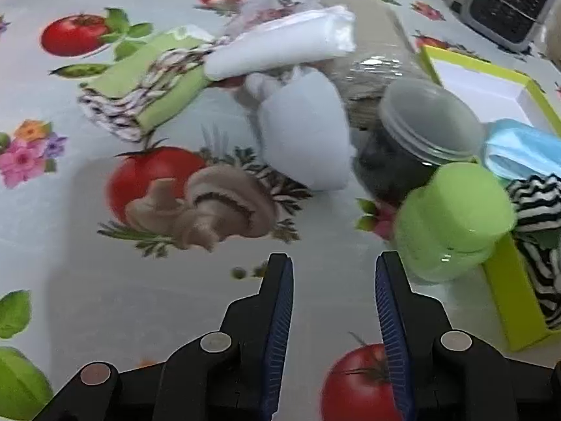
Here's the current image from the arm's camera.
1. What distance is the tablecloth seen at (x=5, y=252) from the camera at, in cm?
The tablecloth seen at (x=5, y=252) sits about 15.7 centimeters away.
2. gripper aperture needed for the pale grey-white sock, in cm?
Close to 5.3 centimeters.
3. Locate a white rolled cloth and estimate the distance from the camera (cm).
(x=286, y=45), 23.4 centimeters
4. Point to a green lidded tub, then give the depth in cm.
(x=452, y=224), 19.2 centimeters
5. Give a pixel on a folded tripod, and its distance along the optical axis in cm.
I don't see a folded tripod.
